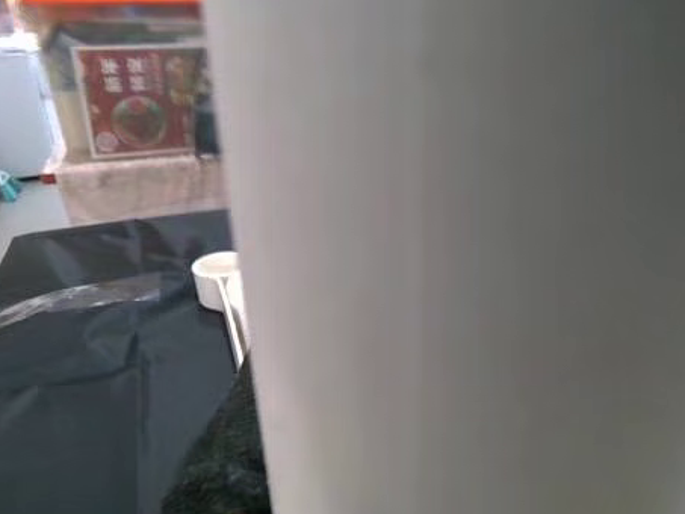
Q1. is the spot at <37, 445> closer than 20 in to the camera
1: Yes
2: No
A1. 1

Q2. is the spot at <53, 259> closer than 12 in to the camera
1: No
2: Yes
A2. 1

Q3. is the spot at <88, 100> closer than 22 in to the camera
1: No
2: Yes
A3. 1

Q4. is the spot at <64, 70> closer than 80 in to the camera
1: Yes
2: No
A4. 1

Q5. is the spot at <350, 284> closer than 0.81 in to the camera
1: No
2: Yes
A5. 1

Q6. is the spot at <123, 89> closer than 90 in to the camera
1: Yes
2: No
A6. 1

